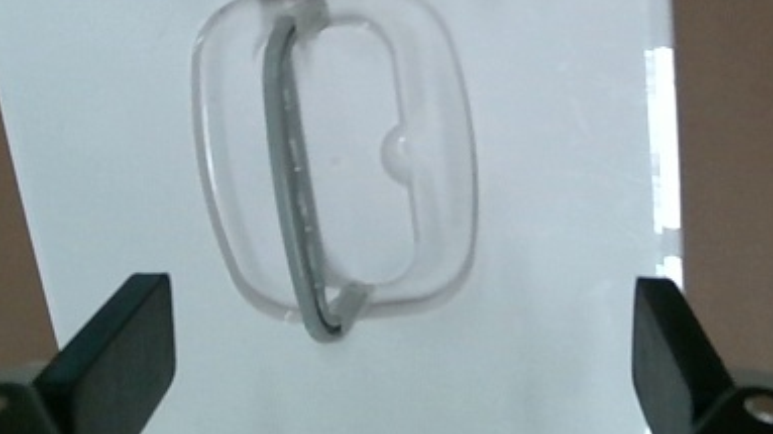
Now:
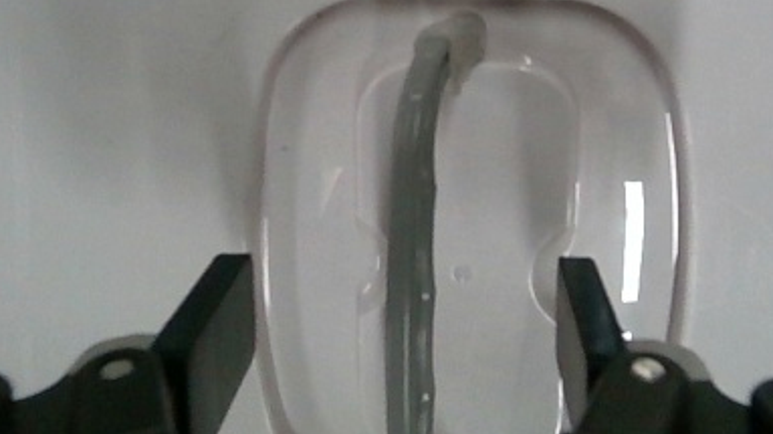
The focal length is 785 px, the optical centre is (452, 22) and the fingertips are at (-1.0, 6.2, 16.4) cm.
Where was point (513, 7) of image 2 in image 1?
out of view
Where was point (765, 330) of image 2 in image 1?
[530, 172]
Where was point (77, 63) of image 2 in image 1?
[71, 66]
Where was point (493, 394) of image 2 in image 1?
[369, 235]
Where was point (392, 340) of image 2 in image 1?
[282, 216]
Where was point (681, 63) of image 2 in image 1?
[450, 14]
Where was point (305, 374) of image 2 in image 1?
[249, 245]
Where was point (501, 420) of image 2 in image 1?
[378, 252]
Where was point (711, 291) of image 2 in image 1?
[491, 153]
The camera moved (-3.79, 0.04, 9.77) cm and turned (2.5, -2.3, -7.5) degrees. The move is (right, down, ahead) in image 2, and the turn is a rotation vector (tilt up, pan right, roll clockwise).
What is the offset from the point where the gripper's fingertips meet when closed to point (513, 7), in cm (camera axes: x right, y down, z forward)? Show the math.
Match in image 1: out of view, so can't triangulate
Depth by eye: about 16.1 cm
Right of the camera = (x - centre x) * depth / focal length = (513 - 452) * 16.1 / 785 = 1.3 cm
Down from the camera = (y - centre y) * depth / focal length = (7 - 22) * 16.1 / 785 = -0.3 cm
Offset = (right, down, depth) - fingertips = (1.3, -0.3, 16.1) - (-1.0, 6.2, 16.4) = (2.3, -6.5, -0.3) cm
Between the fingers? no
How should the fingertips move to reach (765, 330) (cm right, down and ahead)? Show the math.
Match in image 1: (530, 172)
Lens distortion: small
Without the rotation = (530, 172) rotated by (-2.5, 2.3, 7.5) degrees = (540, 220)
Parallax in x = 540 - 765 = -225 px
Pixels from centre = 540 - 452 = 88 px
Depth = (focal length * move right - pixels from centre * move ahead) / parallax = (785 * (-3.79) - 88 * 9.77) / (-225) = (-2975.15 - 859.76) / (-225) = -3834.91 / (-225) = 17.0 cm
Right of the camera = (x - centre x) * depth / focal length = (765 - 452) * 17.0 / 785 = 6.8 cm
Down from the camera = (y - centre y) * depth / focal length = (330 - 22) * 17.0 / 785 = 6.7 cm
Offset = (right, down, depth) - fingertips = (6.8, 6.7, 17.0) - (-1.0, 6.2, 16.4) = (7.8, 0.5, 0.6) cm
Between the fingers? no
